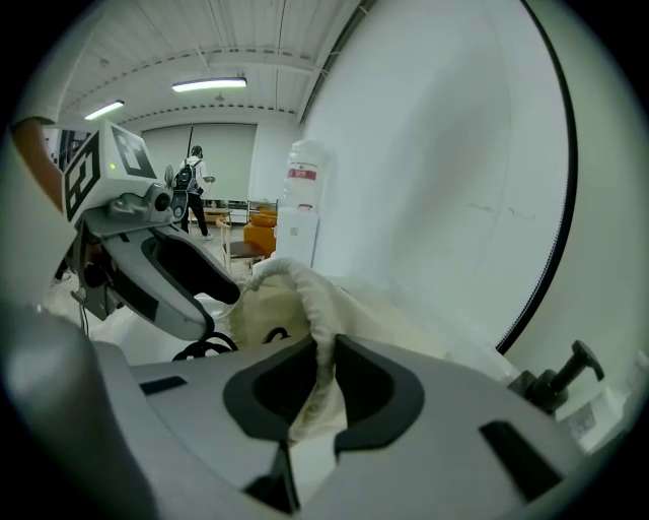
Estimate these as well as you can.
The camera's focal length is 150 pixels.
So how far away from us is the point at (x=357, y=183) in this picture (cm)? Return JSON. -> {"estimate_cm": 60.0}
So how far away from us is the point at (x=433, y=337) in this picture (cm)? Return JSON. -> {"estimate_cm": 25.9}
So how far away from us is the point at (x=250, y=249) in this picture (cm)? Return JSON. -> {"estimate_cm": 144.8}
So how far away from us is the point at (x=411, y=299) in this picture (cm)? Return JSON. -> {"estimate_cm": 33.1}
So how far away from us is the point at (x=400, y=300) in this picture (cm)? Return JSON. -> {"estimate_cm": 36.2}
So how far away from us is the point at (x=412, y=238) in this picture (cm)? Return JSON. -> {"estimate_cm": 34.1}
